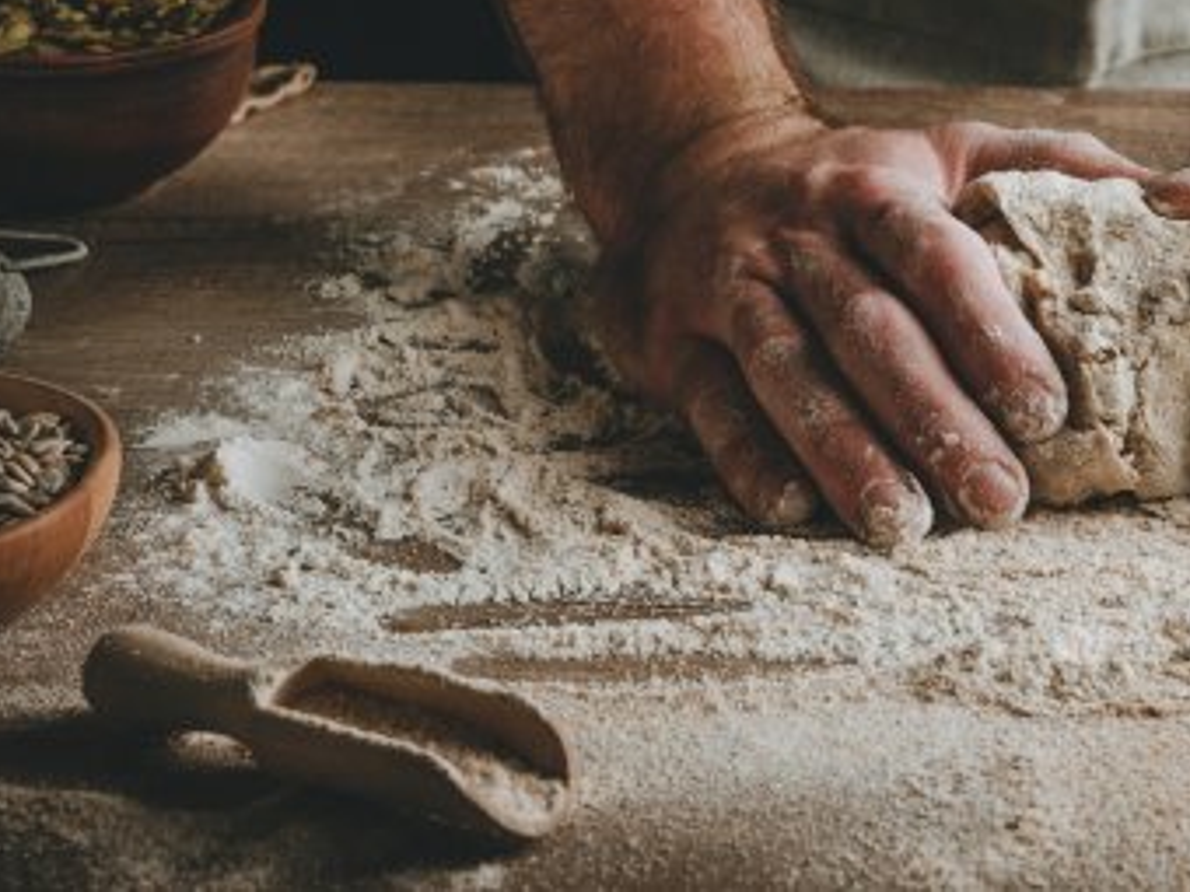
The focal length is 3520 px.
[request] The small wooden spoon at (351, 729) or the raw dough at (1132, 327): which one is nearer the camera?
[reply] small wooden spoon
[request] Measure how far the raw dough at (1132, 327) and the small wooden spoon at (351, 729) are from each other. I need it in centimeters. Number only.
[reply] 24.4
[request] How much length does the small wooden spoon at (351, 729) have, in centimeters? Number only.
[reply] 11.5
